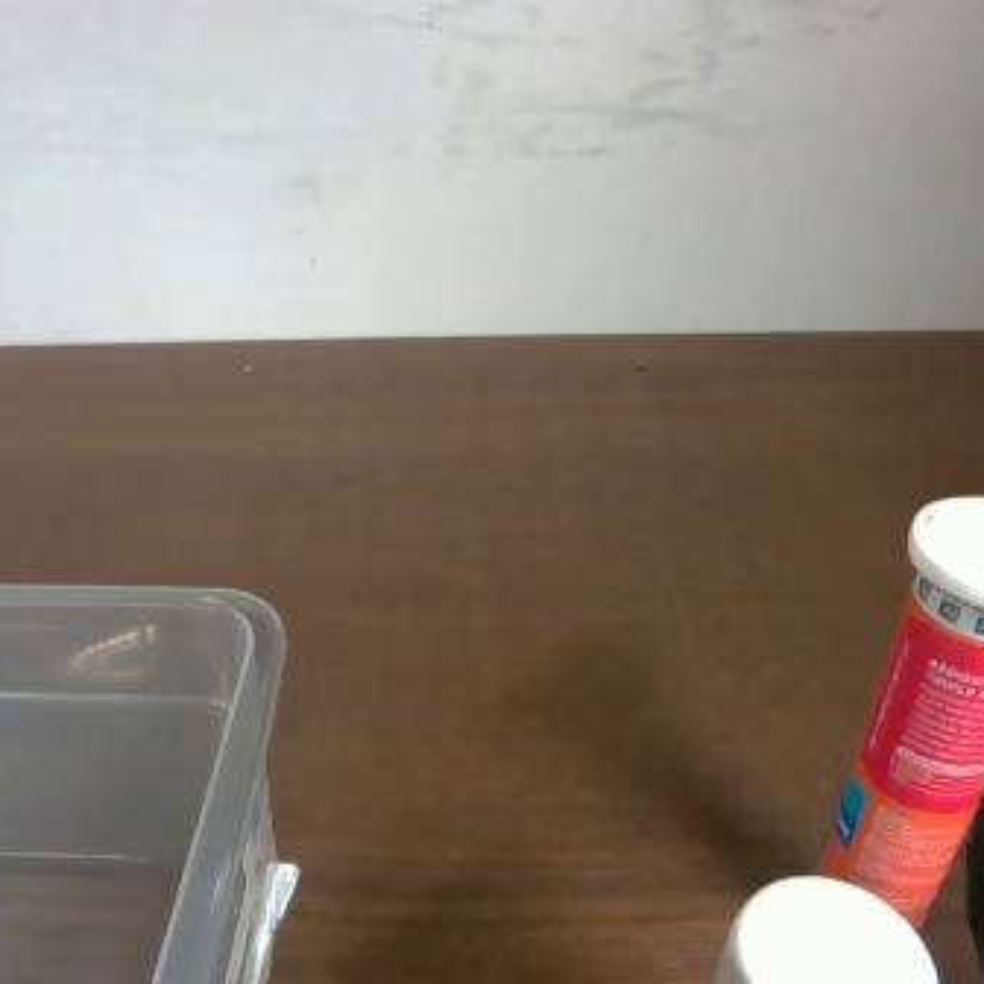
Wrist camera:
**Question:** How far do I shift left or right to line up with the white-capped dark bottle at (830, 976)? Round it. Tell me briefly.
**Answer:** Roughly 6 cm right for the white-capped dark bottle at (830, 976).

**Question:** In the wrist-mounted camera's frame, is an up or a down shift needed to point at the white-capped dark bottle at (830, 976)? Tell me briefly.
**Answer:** Down.

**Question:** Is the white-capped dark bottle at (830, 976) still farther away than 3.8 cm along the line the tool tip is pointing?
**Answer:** no

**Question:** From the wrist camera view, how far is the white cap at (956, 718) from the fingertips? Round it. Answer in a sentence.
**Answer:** That's about 14 cm.

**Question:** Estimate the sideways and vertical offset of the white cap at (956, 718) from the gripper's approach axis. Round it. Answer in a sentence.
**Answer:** In the gripper's frame, pointing the fingers straight at the white cap at (956, 718) calls for a shift of 10 cm right and 4 cm down.

